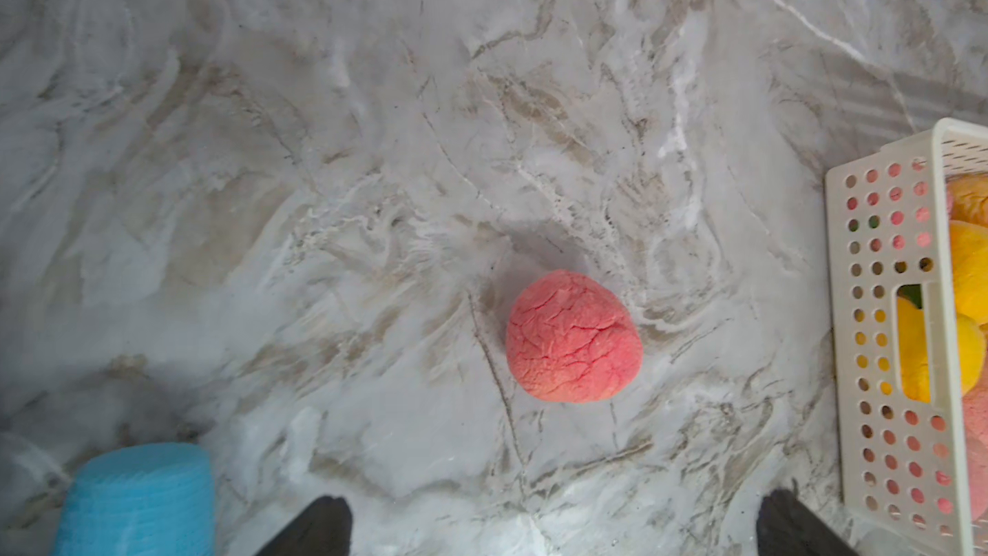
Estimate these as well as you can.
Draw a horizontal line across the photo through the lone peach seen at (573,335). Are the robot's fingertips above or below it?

Below.

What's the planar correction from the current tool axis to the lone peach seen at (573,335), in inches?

Right by 0.3 inches; down by 1.3 inches.

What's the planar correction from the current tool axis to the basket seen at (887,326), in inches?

Right by 8.4 inches; down by 3.3 inches.

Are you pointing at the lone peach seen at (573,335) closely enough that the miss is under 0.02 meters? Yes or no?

No.

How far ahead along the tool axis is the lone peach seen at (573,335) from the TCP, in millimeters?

Roughly 102 millimeters.

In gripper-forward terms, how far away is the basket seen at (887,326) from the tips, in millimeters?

Roughly 181 millimeters.

